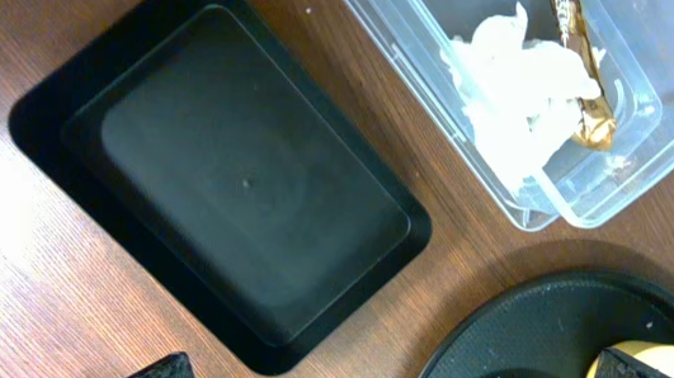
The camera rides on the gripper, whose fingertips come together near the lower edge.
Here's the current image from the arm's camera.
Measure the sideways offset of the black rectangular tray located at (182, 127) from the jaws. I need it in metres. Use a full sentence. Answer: To line the gripper up with the black rectangular tray located at (182, 127), it needs to move 0.176 metres left.
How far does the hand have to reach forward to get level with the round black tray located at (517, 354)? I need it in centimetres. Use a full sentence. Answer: The approach-axis offset between the TCP and the round black tray located at (517, 354) is 23.3 centimetres.
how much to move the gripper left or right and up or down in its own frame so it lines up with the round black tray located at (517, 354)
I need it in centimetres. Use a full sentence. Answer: The alignment correction needed for the round black tray located at (517, 354) in gripper coordinates is 11.5 centimetres right and 21.2 centimetres down.
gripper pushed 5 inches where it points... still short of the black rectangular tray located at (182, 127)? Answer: yes
